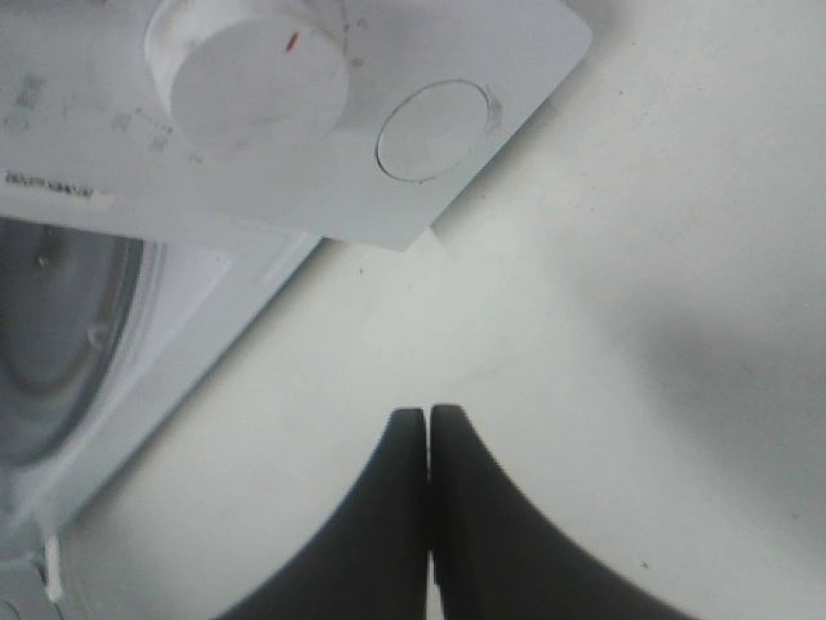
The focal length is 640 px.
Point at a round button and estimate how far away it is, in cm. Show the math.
Position in the image: (431, 132)
Endpoints: (389, 175), (476, 87)
Span in pixels = √((476 - 389)² + (175 - 87)²) = 124 px
Real span ≈ 3.4 cm
Depth = focal length · real span / span in pixels = 640 · 3.4 / 124 = 17.5 cm
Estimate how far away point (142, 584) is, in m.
0.319
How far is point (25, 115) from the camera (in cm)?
12.9
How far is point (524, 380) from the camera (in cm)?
20.2
